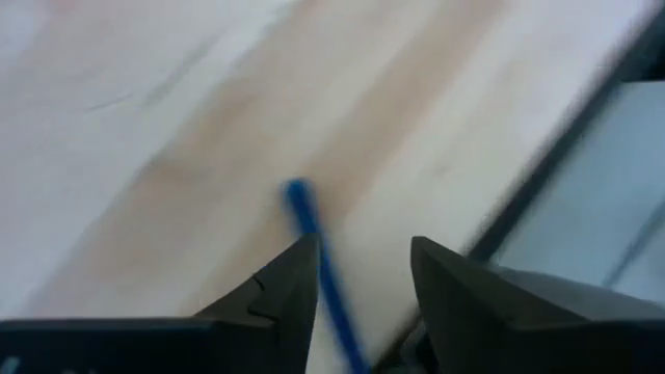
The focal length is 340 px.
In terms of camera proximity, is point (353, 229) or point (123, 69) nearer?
point (123, 69)

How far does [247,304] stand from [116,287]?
0.278 ft

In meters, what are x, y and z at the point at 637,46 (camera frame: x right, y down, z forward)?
(0.171, -0.082, 0.189)

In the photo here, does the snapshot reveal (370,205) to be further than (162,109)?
Yes

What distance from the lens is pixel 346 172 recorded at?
14.5cm

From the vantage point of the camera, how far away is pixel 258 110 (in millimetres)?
128

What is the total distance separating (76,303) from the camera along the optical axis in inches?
4.53

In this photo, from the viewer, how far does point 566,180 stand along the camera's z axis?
0.189 m

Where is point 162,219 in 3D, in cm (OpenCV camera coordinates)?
(-6.3, 1.1, 12.1)

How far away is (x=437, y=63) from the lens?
0.500 feet

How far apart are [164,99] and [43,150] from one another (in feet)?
0.129

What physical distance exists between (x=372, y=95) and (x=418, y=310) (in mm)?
107

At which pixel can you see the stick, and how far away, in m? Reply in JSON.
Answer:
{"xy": [304, 208], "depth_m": 0.134}

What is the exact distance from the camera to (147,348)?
35mm

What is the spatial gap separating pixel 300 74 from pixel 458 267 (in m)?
0.092

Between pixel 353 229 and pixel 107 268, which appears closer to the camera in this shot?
pixel 107 268

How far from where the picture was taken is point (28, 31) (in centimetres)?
9.8

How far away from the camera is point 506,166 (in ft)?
0.574
